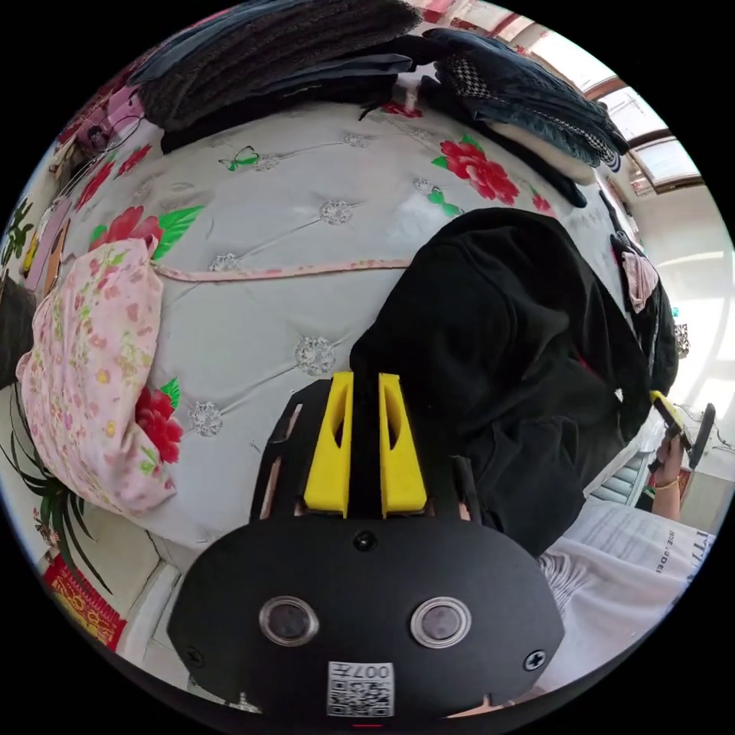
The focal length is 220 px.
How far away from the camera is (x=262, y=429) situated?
0.21m

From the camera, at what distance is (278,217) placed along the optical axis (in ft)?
0.67

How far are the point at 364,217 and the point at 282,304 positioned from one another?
5.84 inches

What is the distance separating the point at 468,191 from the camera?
259 millimetres

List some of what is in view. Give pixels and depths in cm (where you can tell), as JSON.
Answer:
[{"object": "pink floral garment", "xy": [92, 376]}, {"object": "bed", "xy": [260, 306], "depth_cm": 20.6}, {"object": "black pants", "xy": [505, 360]}]

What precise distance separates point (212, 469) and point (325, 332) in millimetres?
208

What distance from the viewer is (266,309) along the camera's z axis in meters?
0.21

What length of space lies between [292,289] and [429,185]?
0.848ft

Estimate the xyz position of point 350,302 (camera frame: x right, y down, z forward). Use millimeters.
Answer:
(-23, -79, 227)

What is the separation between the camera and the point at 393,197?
0.23m

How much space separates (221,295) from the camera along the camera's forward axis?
0.640 ft

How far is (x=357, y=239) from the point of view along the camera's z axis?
0.23 metres

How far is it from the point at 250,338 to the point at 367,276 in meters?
0.14

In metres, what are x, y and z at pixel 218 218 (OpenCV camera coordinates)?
(-0.189, -0.193, 0.185)

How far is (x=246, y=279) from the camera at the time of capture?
0.658ft
